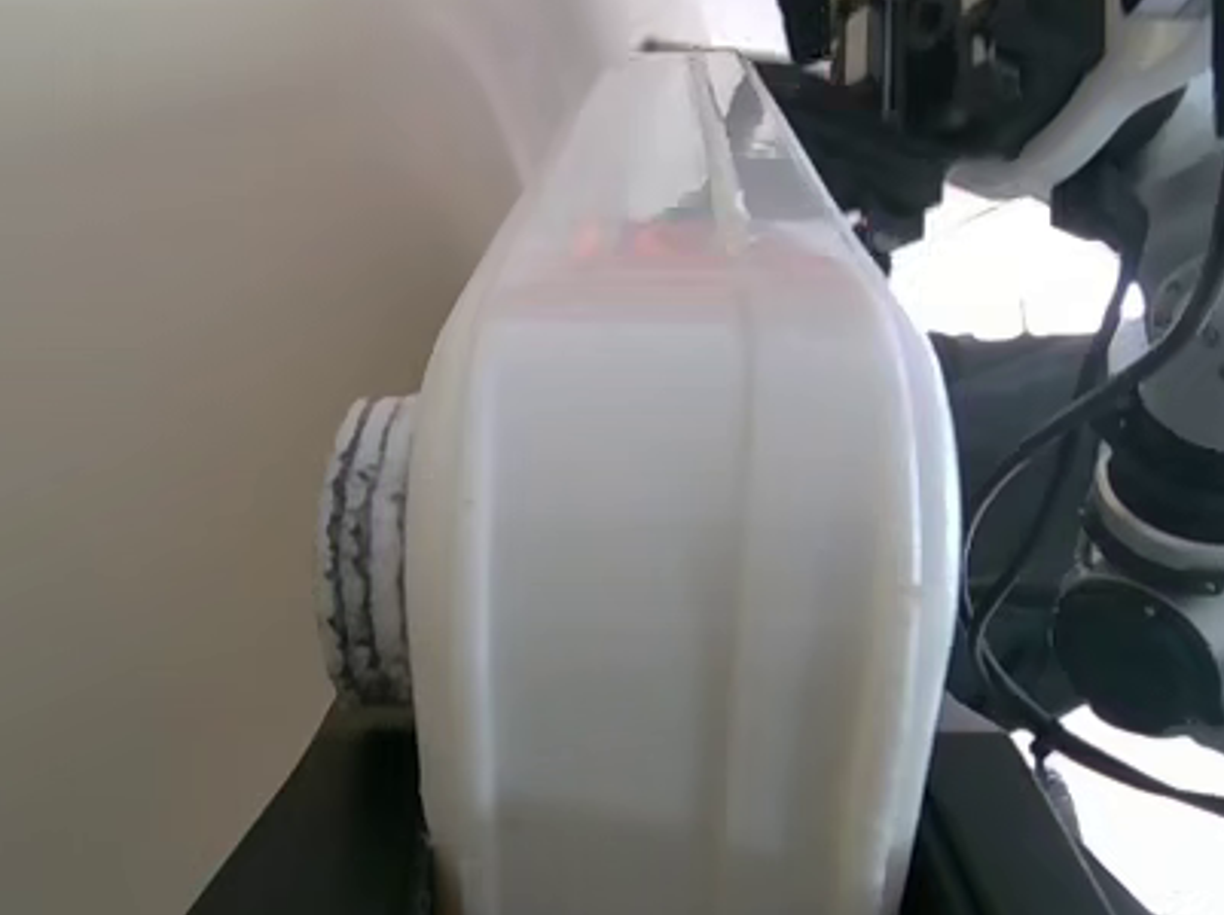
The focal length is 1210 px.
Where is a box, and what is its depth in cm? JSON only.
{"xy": [685, 629], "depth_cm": 5.7}
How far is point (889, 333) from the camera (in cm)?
6.0
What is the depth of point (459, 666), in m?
0.060
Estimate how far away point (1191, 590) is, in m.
0.350
